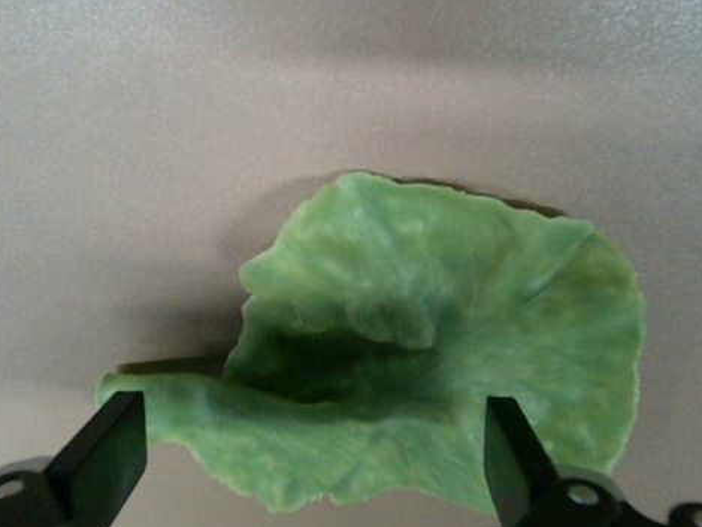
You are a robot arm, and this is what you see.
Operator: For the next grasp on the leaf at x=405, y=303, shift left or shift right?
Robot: Right.
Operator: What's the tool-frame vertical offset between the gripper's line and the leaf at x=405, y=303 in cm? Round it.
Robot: Up: 4 centimetres.
